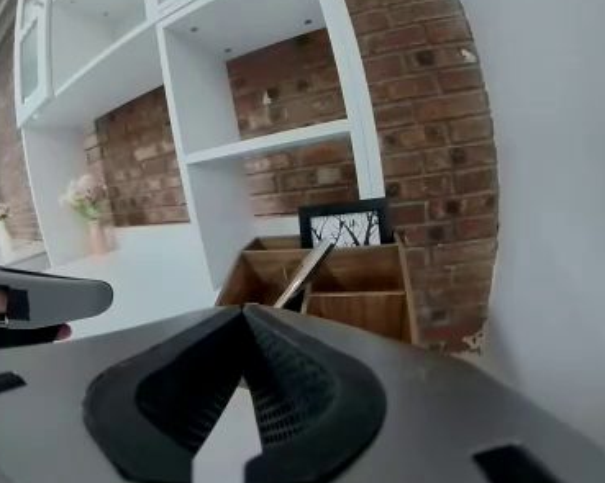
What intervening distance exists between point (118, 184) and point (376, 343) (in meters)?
1.046

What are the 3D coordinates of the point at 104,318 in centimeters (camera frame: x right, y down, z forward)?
(-34.9, 16.2, 36.8)

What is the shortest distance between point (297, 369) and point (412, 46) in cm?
66.7

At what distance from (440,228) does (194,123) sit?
608mm

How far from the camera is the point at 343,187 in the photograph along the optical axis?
2.029 feet

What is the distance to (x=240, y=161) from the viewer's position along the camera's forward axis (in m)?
0.536

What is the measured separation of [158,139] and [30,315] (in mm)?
765

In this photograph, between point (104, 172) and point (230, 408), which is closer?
point (230, 408)

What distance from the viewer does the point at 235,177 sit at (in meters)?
0.513

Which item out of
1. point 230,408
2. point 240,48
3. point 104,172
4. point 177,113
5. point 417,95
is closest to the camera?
point 230,408

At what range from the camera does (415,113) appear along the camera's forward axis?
1.712 feet

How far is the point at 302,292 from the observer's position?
0.261m

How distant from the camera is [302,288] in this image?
242 mm

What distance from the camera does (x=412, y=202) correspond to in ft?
1.969

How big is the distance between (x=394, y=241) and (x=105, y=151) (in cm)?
105.0

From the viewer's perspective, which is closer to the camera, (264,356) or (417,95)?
(264,356)

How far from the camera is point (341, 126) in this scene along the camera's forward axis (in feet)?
0.947

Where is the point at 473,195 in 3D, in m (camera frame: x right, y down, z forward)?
(0.417, -0.091, 0.564)

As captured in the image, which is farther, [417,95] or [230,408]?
[417,95]

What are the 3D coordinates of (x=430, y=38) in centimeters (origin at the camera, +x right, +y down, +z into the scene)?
(32.8, -44.3, 44.6)

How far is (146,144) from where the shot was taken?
693 millimetres

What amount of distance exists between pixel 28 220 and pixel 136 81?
1737 mm

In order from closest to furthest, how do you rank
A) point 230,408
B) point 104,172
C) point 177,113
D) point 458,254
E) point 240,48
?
point 230,408 → point 177,113 → point 240,48 → point 458,254 → point 104,172
